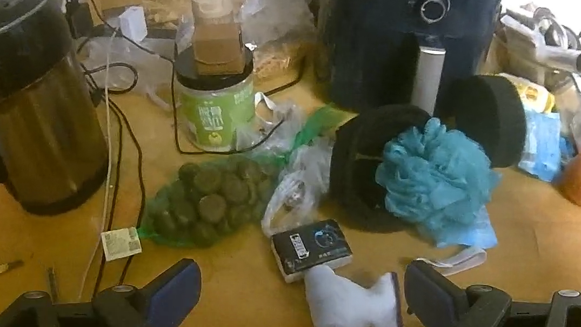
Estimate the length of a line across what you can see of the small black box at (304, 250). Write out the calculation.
True size ~ 7.3 cm
Edges: (276, 260), (344, 238)
Size in the image = sqrt((344 - 276)**2 + (260 - 238)**2) = 71 px
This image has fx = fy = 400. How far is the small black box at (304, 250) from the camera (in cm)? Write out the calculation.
Distance = focal length * true size / size in the image = 400 * 7.3 / 71 = 41.1 cm
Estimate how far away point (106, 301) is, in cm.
9.0
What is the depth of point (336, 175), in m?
0.411
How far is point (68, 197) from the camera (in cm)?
44.3
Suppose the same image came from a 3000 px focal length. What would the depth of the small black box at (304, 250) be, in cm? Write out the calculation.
Distance = focal length * true size / size in the image = 3000 * 7.3 / 71 = 308.5 cm
